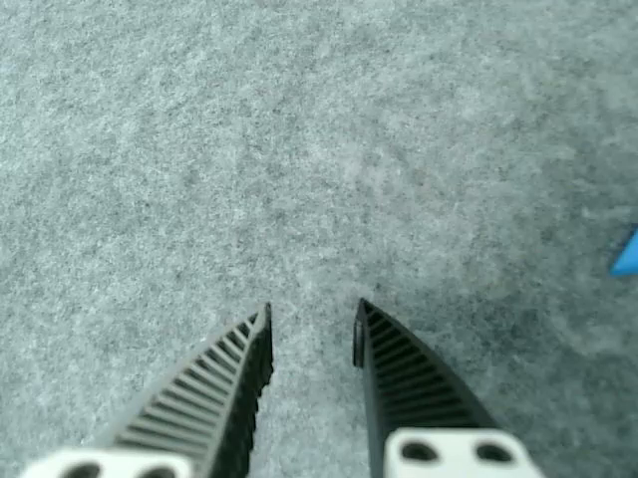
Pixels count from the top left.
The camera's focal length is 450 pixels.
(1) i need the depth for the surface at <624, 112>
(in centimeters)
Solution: 13.3
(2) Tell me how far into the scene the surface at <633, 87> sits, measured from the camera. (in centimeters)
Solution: 13.4
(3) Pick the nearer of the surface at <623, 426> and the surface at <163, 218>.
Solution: surface at <623, 426>
